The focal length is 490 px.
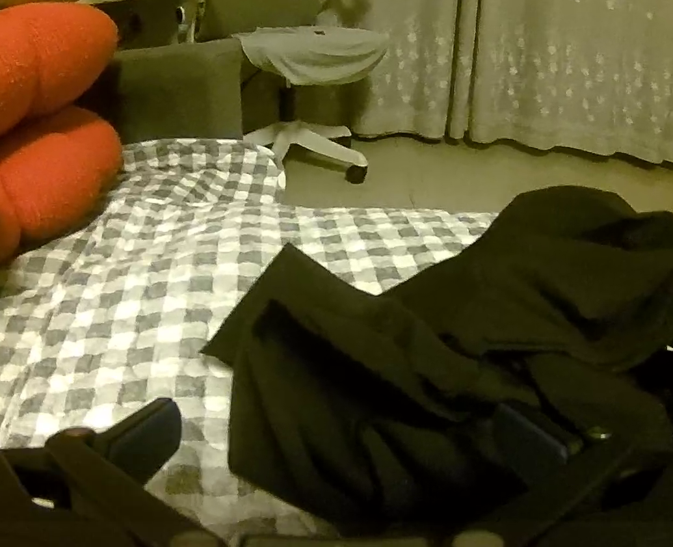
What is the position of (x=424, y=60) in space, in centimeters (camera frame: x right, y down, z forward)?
(33.6, -81.8, 173.4)

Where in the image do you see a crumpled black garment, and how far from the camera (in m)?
(504, 323), 0.179 m

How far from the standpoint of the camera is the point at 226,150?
62.2 centimetres

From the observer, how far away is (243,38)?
125.1cm

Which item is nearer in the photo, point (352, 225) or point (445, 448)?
point (445, 448)

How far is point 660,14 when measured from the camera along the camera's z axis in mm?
1506

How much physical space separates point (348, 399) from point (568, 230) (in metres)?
0.138

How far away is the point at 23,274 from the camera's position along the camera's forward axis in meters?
0.372

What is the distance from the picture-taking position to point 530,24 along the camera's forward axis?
1.609 meters

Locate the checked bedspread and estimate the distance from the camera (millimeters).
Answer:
(93, 323), 307 millimeters

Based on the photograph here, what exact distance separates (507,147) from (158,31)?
148.3 centimetres

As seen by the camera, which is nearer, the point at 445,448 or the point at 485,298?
the point at 445,448

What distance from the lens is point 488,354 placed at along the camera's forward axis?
0.173 m

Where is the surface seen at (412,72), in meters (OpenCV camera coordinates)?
(0.293, -0.778, 1.765)

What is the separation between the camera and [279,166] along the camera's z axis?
25.00 inches

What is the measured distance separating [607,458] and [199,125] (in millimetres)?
631

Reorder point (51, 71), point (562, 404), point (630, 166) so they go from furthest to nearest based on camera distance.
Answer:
point (630, 166)
point (51, 71)
point (562, 404)

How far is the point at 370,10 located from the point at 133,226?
1.553 metres

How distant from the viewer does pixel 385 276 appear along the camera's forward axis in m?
0.369
